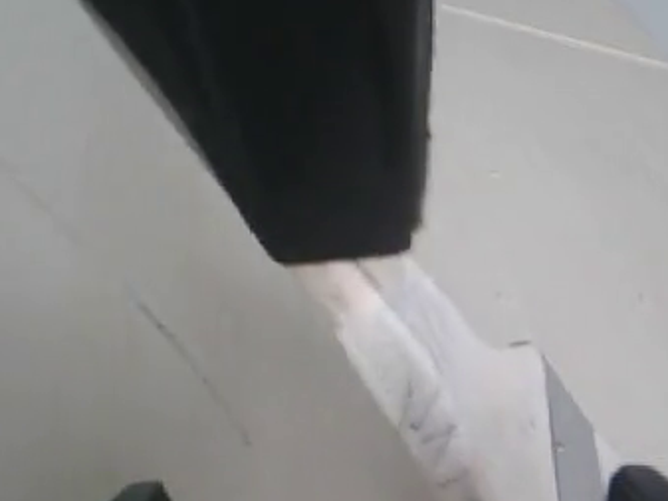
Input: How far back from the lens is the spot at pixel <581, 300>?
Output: 391 mm
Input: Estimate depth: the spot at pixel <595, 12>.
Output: 729 mm
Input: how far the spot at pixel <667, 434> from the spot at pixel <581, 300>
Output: 74 mm
